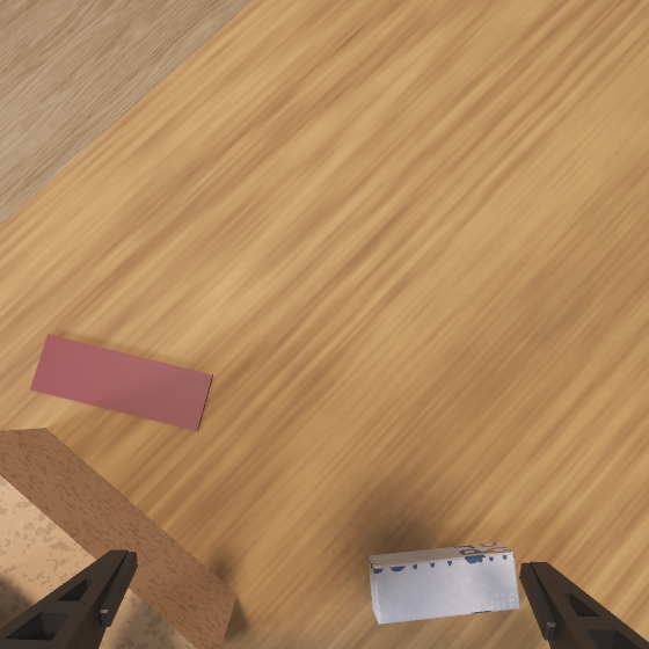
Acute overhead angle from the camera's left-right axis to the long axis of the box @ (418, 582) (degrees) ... 5
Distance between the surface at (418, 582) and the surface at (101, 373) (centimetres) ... 15.7
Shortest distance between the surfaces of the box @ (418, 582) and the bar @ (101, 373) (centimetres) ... 9.0
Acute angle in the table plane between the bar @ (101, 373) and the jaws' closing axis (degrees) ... 12
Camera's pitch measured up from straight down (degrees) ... 9
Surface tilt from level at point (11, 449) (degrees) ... 90
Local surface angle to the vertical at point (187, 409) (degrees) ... 90
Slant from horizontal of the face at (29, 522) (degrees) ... 0
